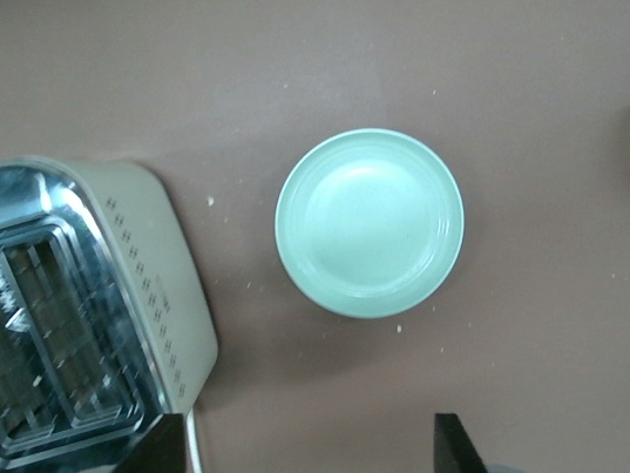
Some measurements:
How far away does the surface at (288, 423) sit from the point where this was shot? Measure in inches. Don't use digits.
Twenty-one inches.
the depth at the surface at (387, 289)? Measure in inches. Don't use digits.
Twenty inches.
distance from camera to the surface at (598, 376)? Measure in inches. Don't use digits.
Twenty-one inches.
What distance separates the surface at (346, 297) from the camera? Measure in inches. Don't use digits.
Nineteen inches.
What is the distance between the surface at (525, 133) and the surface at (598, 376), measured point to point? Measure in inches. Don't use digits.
Twelve inches.
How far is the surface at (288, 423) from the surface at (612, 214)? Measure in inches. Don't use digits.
Eighteen inches.
